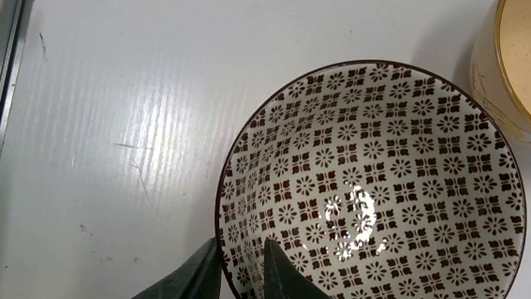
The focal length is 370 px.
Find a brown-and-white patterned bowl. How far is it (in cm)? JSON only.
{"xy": [368, 189], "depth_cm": 18.8}
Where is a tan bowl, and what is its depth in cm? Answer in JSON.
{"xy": [522, 63], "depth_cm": 22.2}
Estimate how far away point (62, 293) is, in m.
0.214
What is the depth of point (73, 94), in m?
0.217
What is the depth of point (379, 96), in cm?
16.2
